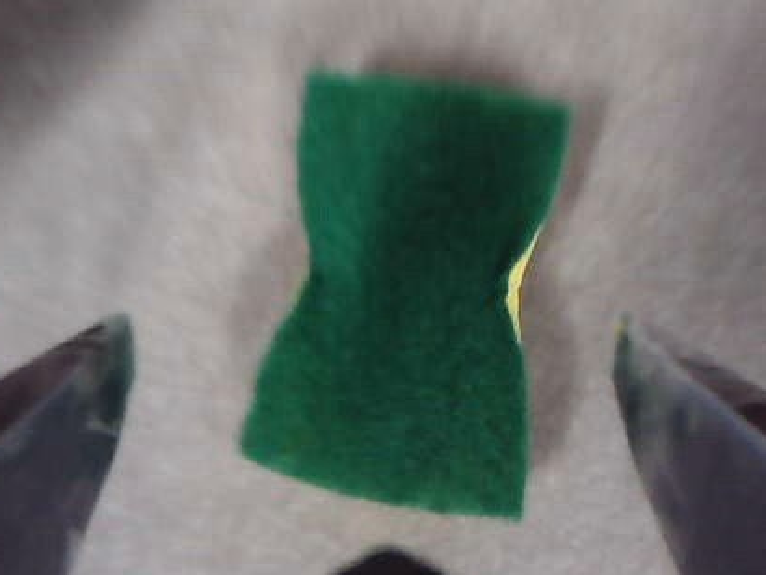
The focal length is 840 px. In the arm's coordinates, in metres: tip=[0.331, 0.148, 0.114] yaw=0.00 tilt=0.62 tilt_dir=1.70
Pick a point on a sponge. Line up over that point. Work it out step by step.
Sponge: at (409, 291)
Spot straight below the gripper: (398, 352)
Error right in the picture ≈ 0.003 m
Error up in the picture ≈ 0.014 m
Picture right, in the arm's axes = (cos(yaw), sin(yaw)) = (cos(0.00), sin(0.00)) = (1.000, 0.000)
Picture up, in the arm's axes = (-sin(yaw), cos(yaw)) = (0.000, 1.000)
Move = error right * picture right + error up * picture up = 0.003 * (1.000, 0.000) + 0.014 * (0.000, 1.000) = (0.003, 0.014) m
New position = tip + move = (0.331, 0.148) + (0.003, 0.014) = (0.334, 0.162) m
Length of the move = sqrt(0.003^2 + 0.014^2) = 0.014 m
Lined up before the move (within 0.02 m)? 0.014 < 0.02, so yes
